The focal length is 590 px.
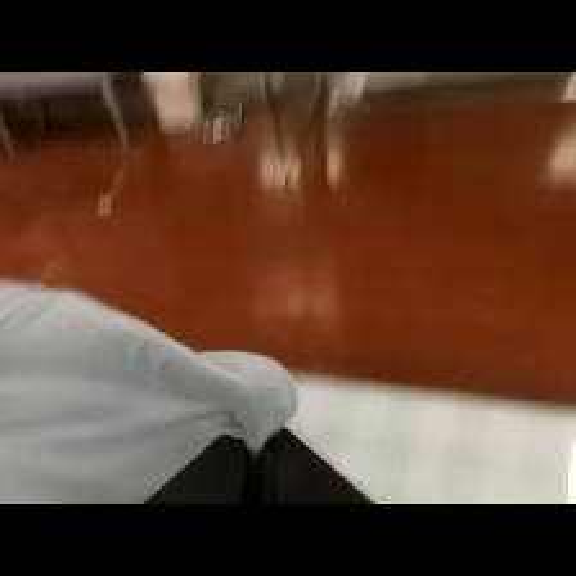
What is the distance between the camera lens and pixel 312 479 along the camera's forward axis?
146 mm
